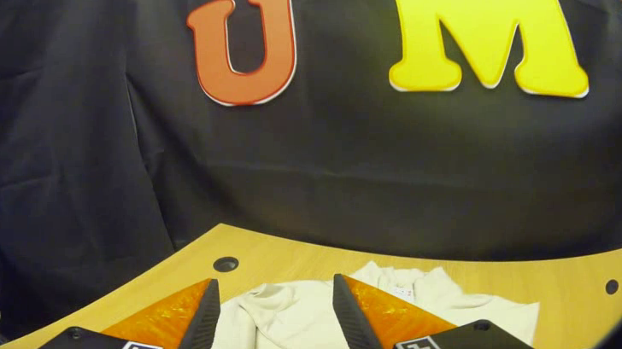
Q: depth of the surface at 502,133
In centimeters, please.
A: 36.2 cm.
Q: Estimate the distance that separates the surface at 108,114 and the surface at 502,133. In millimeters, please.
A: 944 mm.
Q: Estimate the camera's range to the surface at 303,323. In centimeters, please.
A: 35.5 cm.
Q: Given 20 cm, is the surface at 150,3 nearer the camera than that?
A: No.
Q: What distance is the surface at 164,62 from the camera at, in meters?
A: 0.604 m.
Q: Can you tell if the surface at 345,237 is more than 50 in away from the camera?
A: No.
